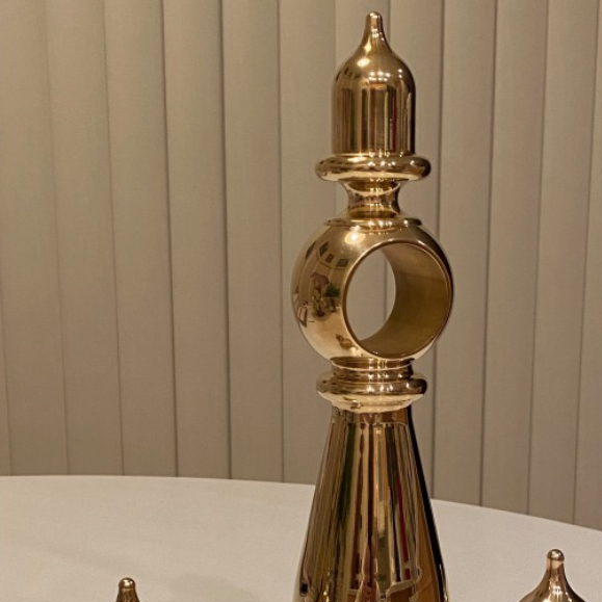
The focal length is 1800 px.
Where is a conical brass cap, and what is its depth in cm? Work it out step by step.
Pixel: (373, 98)
Opposite edges: (372, 153), (374, 12)
Apparent size = √((374 − 372)² + (153 − 12)²) = 141 px
Physical size ≈ 4.8 cm
Depth = focal length × physical size / apparent size = 1800 × 4.8 / 141 = 61.3 cm
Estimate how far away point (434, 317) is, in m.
0.624
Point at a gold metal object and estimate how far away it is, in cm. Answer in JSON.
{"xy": [369, 474], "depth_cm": 62.7}
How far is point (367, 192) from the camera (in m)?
0.618
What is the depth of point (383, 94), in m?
0.606
